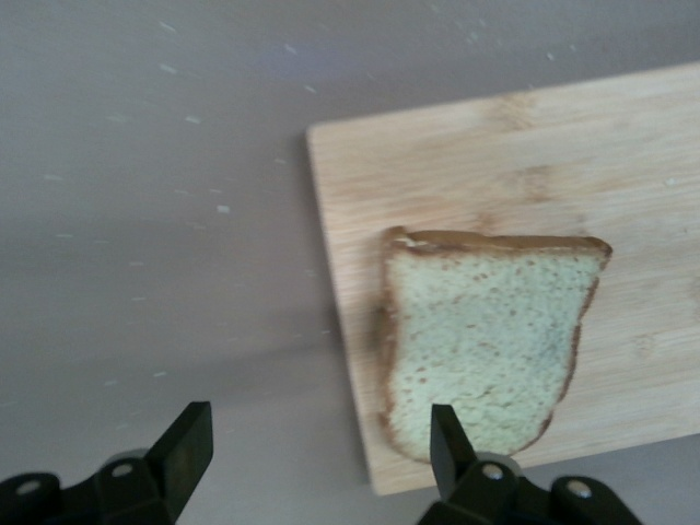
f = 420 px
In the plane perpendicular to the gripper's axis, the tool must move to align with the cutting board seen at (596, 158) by 13.4cm right and 10.7cm up.
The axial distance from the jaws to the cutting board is 5.9cm.
